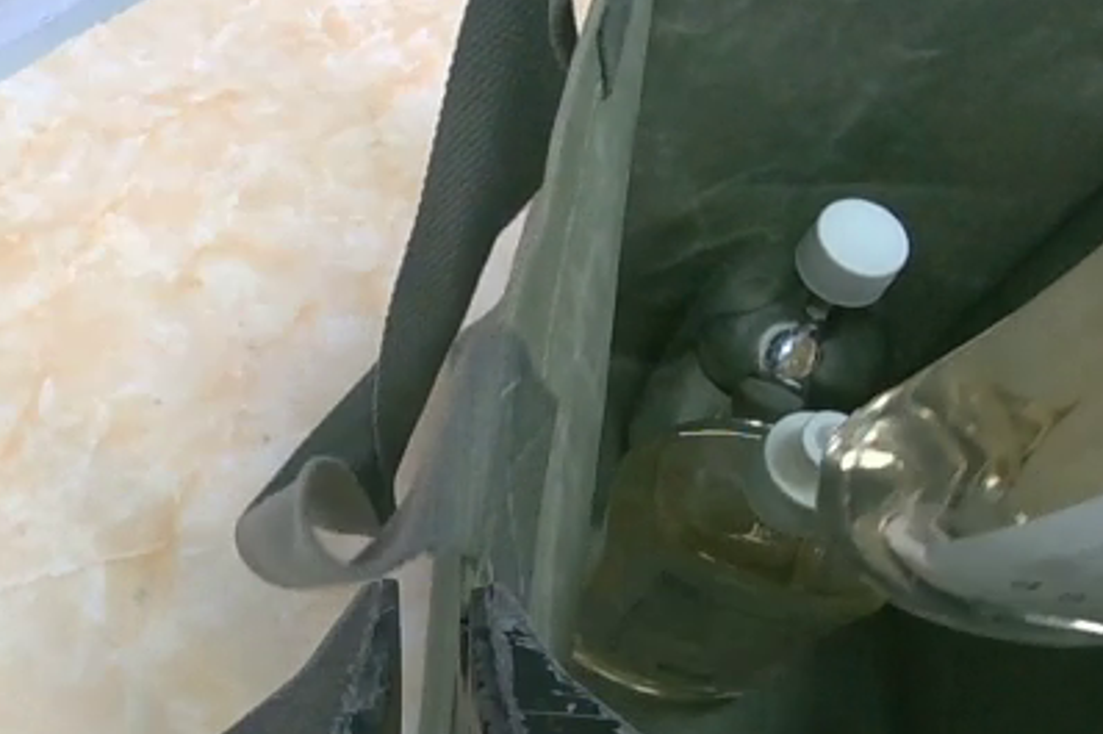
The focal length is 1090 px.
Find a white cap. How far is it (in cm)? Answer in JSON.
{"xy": [854, 247], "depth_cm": 33.7}
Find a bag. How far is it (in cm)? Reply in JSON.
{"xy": [985, 20], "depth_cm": 29.6}
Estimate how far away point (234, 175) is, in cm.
53.0
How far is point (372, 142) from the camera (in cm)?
54.7
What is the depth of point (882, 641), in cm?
44.1
